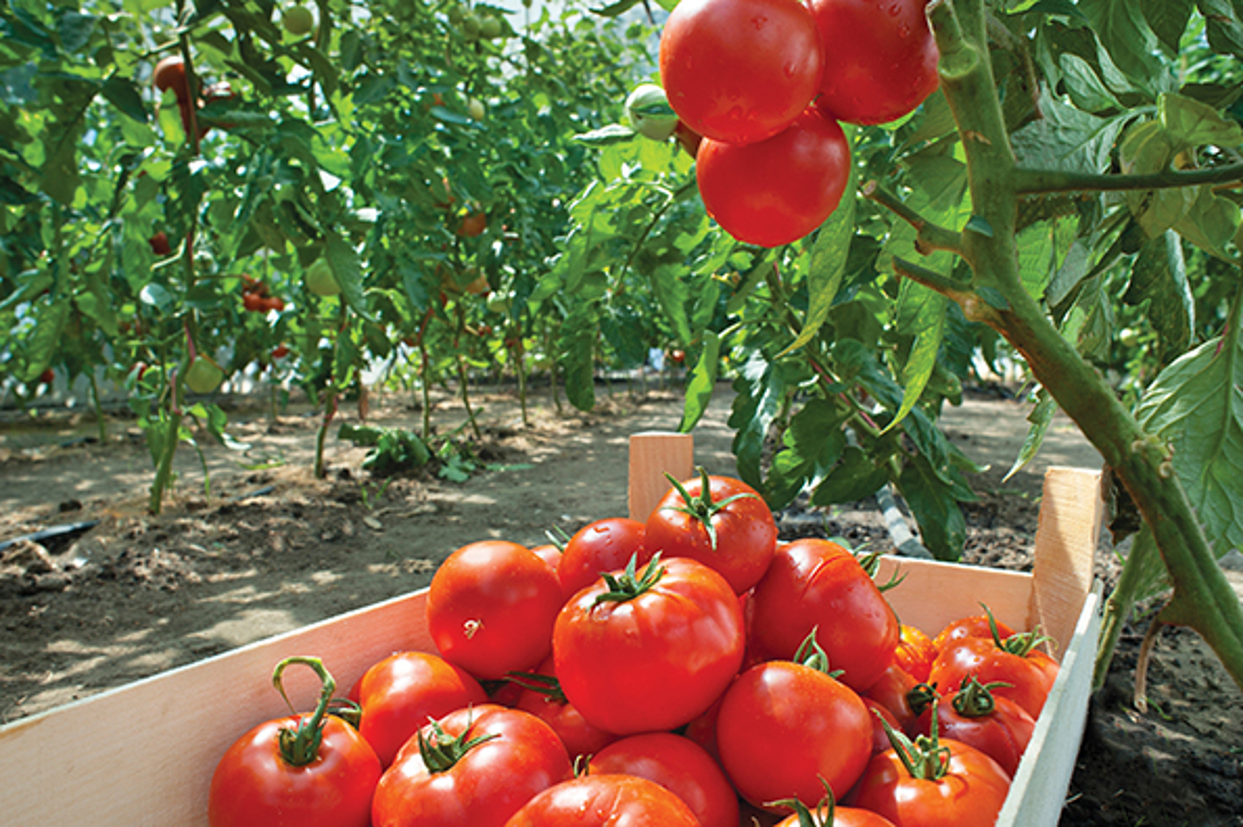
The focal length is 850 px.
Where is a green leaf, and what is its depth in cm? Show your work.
Pixel: (700, 383)
Edge pixels: (686, 433), (715, 333)
Size in pixels = √((715 - 686)² + (433 - 333)²) = 104 px
True size ≈ 7.2 cm
Distance from the camera = focal length × true size / size in pixels = 850 × 7.2 / 104 = 58.8 cm
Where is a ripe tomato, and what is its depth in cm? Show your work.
Pixel: (648, 646)
Edge pixels: (563, 688), (736, 600)
Size in pixels = √((736 - 563)² + (688 - 600)²) = 194 px
True size ≈ 8.2 cm
Distance from the camera = focal length × true size / size in pixels = 850 × 8.2 / 194 = 35.9 cm
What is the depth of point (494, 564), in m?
0.43
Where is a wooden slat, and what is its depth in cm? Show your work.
Pixel: (654, 468)
Edge pixels: (631, 518), (675, 435)
Size in pixels = √((675 - 631)² + (518 - 435)²) = 94 px
True size ≈ 6.0 cm
Distance from the camera = focal length × true size / size in pixels = 850 × 6.0 / 94 = 54.3 cm
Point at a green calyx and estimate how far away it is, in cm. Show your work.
Pixel: (306, 727)
Edge pixels: (299, 765), (308, 658)
Size in pixels = √((308 - 299)² + (765 - 658)²) = 107 px
True size ≈ 4.7 cm
Distance from the camera = focal length × true size / size in pixels = 850 × 4.7 / 107 = 37.3 cm
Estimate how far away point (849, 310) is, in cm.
77.4
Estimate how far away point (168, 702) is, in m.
0.39
